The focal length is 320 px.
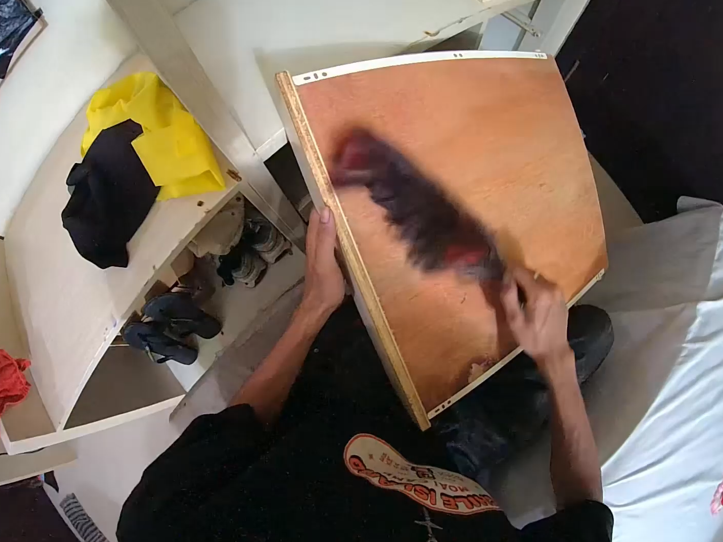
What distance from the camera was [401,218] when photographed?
32.2 centimetres

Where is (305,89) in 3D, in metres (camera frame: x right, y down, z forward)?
(-0.061, -0.187, 0.283)

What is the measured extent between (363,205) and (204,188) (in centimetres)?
18.1

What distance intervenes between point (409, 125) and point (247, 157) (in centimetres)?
18.9

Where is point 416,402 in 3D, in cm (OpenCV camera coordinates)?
(6.5, 16.2, 35.9)

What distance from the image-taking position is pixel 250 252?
79.6 centimetres

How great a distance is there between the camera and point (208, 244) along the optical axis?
2.238ft

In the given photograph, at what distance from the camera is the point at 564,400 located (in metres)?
0.29

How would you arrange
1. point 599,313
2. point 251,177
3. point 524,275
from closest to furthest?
point 524,275
point 251,177
point 599,313

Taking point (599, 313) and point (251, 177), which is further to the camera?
point (599, 313)

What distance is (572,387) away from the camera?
29.9 cm

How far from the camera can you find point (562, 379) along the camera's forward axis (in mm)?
301

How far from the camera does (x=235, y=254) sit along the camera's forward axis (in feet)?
2.55

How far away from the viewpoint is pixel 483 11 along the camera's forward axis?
0.38 meters

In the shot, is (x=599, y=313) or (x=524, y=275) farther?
(x=599, y=313)

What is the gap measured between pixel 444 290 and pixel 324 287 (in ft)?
0.46

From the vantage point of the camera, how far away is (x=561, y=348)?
0.31 metres

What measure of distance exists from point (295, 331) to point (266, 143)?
0.714ft

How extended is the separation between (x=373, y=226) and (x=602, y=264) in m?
0.49

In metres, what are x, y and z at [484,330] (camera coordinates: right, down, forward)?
(0.159, 0.078, 0.384)

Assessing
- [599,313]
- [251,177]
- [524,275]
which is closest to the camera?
[524,275]

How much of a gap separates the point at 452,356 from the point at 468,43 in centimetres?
54.1
